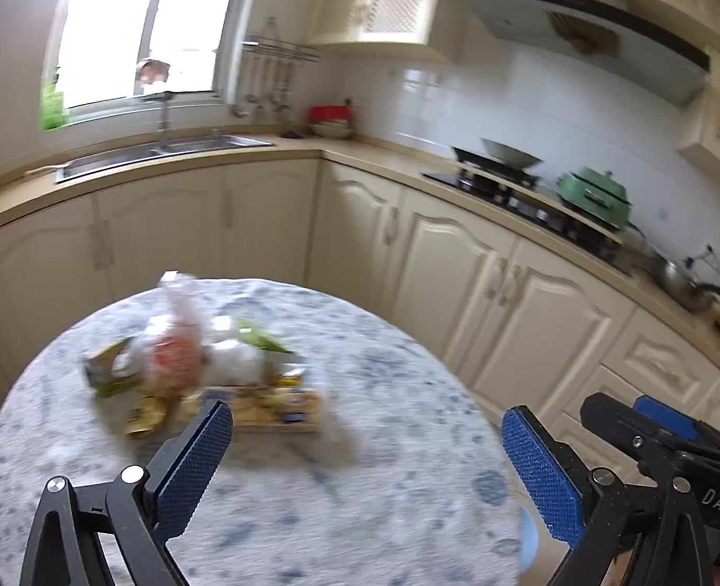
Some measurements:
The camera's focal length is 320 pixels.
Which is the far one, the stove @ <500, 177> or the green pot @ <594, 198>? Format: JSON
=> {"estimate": "stove"}
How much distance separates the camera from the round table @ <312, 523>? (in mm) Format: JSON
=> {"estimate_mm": 230}
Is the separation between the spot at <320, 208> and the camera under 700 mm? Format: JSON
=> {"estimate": false}
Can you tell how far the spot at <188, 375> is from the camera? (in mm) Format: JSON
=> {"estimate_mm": 276}
